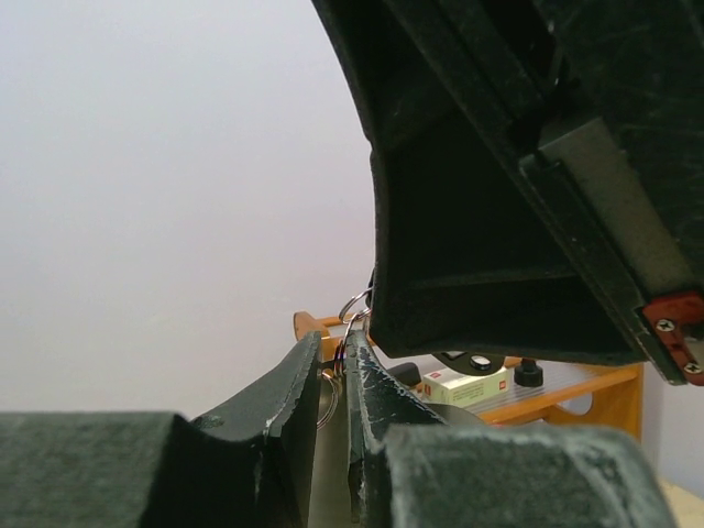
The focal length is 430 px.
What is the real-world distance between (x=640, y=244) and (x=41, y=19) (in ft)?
2.097

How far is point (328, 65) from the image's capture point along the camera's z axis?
607mm

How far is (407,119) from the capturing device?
2.75 inches

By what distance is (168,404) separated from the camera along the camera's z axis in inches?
22.37

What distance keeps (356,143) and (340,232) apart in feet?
0.442

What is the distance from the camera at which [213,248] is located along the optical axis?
0.575 m

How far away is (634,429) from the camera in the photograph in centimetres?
64.3

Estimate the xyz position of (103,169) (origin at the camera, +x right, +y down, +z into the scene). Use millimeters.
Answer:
(-309, -119, 517)

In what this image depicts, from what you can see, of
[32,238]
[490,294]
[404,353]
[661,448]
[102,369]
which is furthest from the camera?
[661,448]

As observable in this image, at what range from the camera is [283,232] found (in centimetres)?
60.9

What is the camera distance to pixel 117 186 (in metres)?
0.525

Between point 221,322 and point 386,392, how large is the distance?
533 mm

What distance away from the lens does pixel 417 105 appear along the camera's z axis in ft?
0.221

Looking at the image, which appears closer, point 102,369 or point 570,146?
point 570,146

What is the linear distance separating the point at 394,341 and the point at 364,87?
8.0 centimetres

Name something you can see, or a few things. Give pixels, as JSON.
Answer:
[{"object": "wire rings", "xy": [349, 315]}]

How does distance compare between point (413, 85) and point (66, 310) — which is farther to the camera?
point (66, 310)

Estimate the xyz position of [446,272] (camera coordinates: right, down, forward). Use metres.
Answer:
(0.021, 0.001, 0.101)
